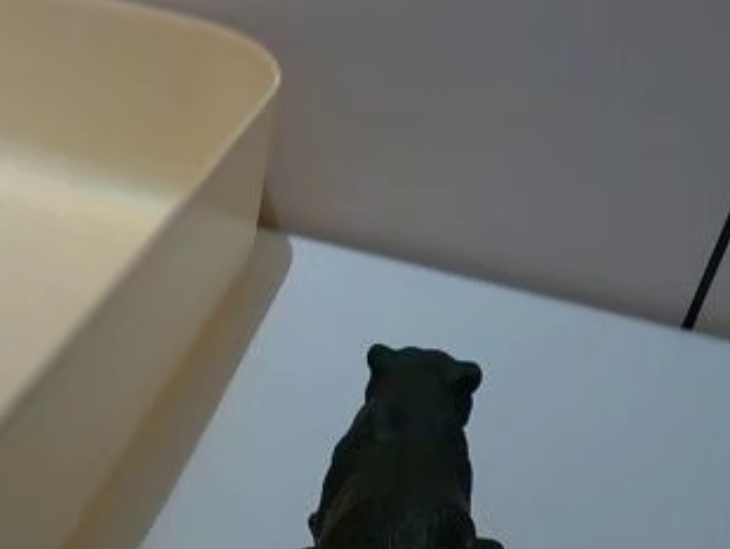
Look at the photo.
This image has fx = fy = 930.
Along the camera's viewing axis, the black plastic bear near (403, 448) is 6 inches out.
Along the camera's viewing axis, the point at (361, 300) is 15 inches out.
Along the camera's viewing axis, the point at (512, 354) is 14 inches out.
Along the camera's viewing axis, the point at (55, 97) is 15 inches out.
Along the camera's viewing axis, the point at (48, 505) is 9 inches out.
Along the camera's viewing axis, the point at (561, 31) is 14 inches out.
